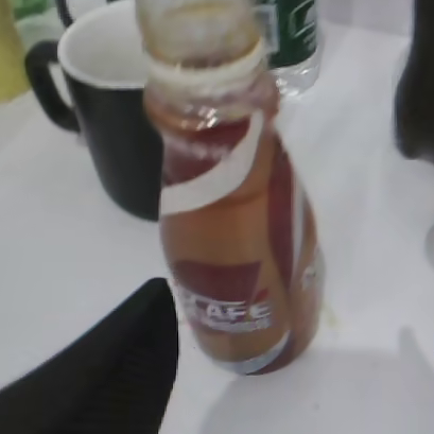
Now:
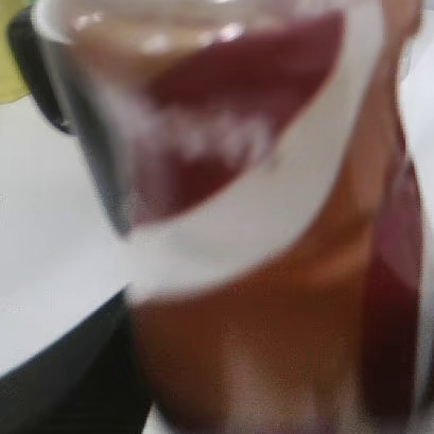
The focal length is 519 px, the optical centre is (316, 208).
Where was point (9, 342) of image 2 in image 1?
[52, 275]
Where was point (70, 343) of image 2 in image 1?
on the gripper
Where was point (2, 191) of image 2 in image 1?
[20, 176]
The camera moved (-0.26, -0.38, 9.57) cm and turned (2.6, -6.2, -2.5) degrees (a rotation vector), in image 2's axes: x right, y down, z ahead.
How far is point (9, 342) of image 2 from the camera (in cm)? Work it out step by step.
In image 1: (52, 275)
Lens distortion: small
Without the rotation = (52, 275) rotated by (-2.6, 6.2, 2.5) degrees = (115, 285)
Shift in x = 115 − 9 = 106 px
Pixels from centre = 115 − 316 = -201 px
Depth = (focal length × move right − pixels from centre × move ahead) / shift = (519 × (-0.26) − (-201) × 9.57) / 106 = (-134.94 − (-1923.57)) / 106 = 1788.63 / 106 = 16.9 cm
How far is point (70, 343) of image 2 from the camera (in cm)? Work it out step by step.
In image 1: it moves with the camera, so can't triangulate
Estimated depth ≈ 9.0 cm
